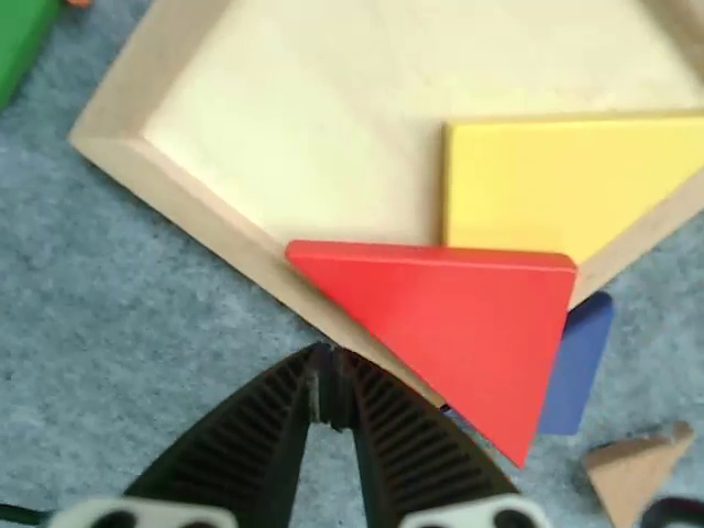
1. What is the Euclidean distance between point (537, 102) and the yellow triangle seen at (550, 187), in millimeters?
~19 millimeters.
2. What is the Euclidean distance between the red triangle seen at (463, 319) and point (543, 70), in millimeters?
~60 millimeters.
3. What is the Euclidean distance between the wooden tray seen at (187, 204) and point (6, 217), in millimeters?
~54 millimeters.
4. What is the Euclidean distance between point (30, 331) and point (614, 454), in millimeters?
~184 millimeters.
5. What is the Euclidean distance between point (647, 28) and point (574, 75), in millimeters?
~17 millimeters.
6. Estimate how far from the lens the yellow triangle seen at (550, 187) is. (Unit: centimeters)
~11.4 centimeters.
